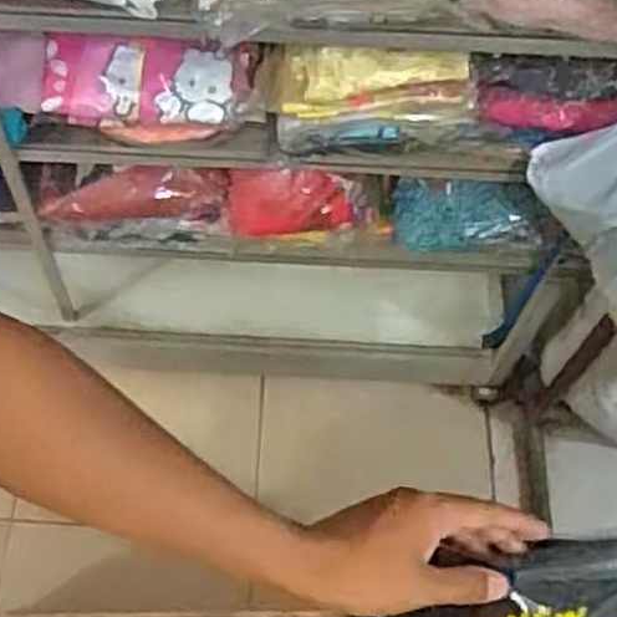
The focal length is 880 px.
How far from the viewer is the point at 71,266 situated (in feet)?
4.465

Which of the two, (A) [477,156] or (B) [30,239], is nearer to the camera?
(A) [477,156]

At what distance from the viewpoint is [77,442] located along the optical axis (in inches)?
18.19

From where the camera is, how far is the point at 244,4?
0.812 meters

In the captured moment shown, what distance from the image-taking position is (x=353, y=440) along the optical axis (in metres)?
1.515

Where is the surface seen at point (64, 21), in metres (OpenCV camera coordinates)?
(-0.241, -0.283, 0.849)

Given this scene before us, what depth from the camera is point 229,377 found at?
4.751 ft

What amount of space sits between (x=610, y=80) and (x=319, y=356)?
629 millimetres

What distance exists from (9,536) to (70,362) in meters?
1.067

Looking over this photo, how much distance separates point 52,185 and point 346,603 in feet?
2.488

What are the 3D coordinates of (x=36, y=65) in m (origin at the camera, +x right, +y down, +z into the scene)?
(-0.304, -0.272, 0.962)

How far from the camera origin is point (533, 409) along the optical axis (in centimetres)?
153.2

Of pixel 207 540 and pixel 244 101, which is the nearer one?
pixel 207 540

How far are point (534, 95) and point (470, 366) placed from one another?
55.7 cm

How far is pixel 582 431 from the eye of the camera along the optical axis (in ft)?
4.977

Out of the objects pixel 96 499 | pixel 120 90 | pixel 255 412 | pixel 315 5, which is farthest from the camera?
pixel 255 412

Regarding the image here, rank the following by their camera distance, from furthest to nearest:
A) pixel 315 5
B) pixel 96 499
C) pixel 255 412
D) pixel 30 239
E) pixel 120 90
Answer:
pixel 255 412, pixel 30 239, pixel 120 90, pixel 315 5, pixel 96 499

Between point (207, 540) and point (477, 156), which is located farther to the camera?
point (477, 156)

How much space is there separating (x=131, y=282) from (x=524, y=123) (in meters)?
0.661

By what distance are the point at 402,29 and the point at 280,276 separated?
0.620 metres

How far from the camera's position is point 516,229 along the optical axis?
1170 millimetres

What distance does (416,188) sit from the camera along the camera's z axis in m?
1.206

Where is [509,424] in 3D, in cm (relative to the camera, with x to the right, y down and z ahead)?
(34.3, 19.9, 154.6)
